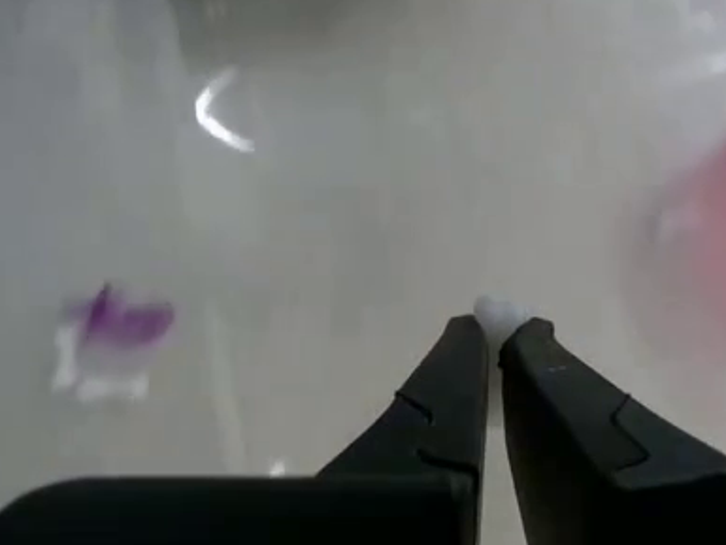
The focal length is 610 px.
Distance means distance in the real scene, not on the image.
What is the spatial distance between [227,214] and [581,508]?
24.2cm

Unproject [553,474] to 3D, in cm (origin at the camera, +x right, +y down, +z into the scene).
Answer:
(2.3, 2.4, 7.3)

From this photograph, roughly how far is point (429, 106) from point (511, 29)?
72mm

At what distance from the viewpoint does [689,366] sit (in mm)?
261

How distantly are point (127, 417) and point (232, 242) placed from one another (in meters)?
0.082

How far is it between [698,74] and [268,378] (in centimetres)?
27.8

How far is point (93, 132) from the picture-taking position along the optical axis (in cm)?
29.9

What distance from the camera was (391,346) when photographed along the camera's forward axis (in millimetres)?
264

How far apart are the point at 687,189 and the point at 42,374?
30.1cm

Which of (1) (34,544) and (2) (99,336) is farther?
(2) (99,336)

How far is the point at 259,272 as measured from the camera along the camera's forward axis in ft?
0.903

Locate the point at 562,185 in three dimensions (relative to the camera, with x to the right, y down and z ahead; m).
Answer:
(0.098, -0.043, 0.292)

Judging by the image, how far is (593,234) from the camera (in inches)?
11.14

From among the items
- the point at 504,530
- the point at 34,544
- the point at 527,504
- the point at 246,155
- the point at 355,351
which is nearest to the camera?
the point at 34,544

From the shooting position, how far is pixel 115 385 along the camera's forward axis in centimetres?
25.8

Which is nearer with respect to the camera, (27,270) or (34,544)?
(34,544)

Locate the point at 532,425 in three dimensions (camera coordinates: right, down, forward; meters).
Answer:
(0.023, 0.021, 0.081)

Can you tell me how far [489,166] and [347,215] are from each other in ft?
0.241

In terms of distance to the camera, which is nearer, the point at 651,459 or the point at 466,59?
the point at 651,459

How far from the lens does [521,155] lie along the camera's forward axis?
0.976 ft

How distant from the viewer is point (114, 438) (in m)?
0.252

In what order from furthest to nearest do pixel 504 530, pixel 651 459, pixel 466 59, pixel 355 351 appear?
1. pixel 466 59
2. pixel 355 351
3. pixel 504 530
4. pixel 651 459

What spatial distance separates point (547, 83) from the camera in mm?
313
